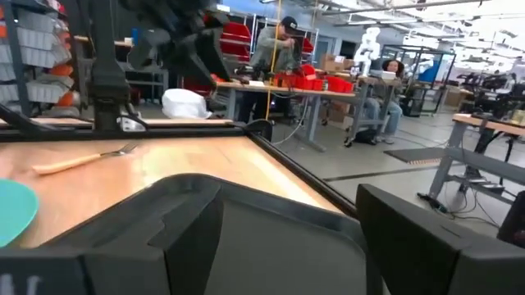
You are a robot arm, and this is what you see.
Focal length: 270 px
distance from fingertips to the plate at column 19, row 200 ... 40.0 centimetres.
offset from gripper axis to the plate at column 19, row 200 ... Left 32.5 centimetres; down 12.5 centimetres.
